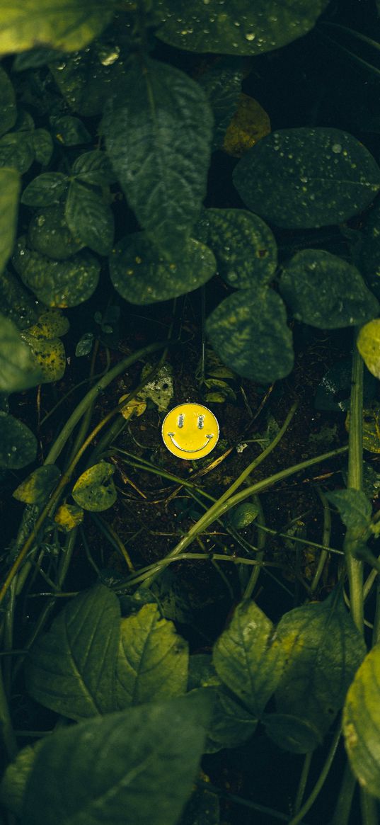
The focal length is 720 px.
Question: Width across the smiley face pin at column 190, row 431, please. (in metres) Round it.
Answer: 0.03 m.

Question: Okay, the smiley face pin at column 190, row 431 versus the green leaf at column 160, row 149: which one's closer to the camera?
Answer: The green leaf.

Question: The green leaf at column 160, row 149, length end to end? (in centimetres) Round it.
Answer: 7 cm.

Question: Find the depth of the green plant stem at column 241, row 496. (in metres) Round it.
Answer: 0.33 m.

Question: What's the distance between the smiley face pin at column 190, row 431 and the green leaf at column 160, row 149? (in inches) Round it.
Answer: 5 in.

